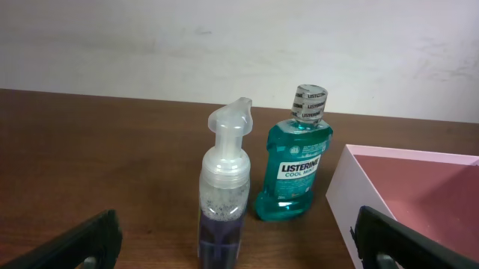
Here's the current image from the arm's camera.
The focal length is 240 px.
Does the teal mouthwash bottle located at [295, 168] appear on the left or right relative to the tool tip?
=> right
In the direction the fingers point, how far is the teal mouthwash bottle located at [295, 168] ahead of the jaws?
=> 0.153 meters
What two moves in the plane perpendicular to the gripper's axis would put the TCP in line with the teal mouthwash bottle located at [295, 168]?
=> 0.060 meters to the right / 0.079 meters down
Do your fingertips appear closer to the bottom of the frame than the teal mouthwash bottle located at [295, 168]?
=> yes
